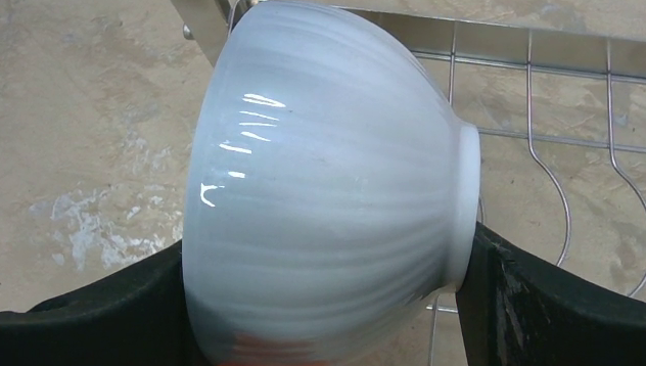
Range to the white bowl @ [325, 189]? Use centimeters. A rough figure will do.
About 9 cm
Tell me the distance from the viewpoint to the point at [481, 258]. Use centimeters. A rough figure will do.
About 11 cm
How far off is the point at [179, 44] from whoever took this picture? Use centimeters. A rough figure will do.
About 28 cm
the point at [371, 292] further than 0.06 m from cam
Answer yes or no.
Yes
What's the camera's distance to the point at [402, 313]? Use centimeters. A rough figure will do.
About 11 cm
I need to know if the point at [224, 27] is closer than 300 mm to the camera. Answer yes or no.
Yes
